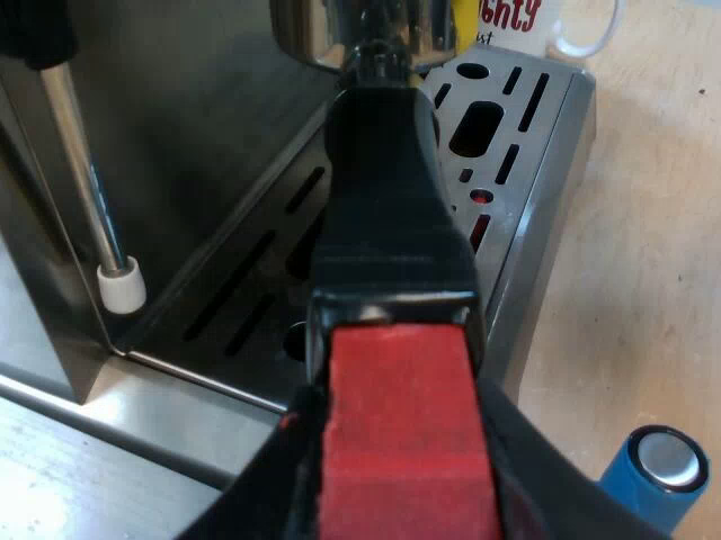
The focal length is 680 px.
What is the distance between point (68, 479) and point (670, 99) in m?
0.477

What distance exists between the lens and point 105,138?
0.631 feet

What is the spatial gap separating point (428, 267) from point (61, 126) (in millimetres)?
113

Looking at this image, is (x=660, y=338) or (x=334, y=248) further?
(x=660, y=338)

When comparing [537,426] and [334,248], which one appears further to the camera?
[537,426]

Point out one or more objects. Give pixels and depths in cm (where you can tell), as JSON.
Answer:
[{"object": "mug", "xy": [563, 28]}, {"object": "drip tray", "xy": [507, 124], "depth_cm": 35.5}, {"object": "bench", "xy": [642, 225], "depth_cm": 39.7}, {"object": "blue tamper", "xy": [659, 473], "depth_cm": 20.1}]

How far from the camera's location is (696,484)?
0.650 feet

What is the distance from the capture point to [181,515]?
7.81 inches

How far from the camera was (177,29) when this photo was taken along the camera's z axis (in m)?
0.210

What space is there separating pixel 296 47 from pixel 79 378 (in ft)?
0.406

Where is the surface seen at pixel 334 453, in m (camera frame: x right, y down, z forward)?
(-0.005, 0.021, 0.087)

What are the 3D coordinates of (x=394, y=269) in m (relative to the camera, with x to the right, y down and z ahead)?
(0.004, -0.003, 0.105)

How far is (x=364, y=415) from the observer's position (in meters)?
0.091

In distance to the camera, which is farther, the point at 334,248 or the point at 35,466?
the point at 35,466

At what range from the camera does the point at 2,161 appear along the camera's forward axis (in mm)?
169

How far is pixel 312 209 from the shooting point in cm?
29.7

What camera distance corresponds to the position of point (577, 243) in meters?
0.382

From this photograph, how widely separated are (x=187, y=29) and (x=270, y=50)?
0.215 feet
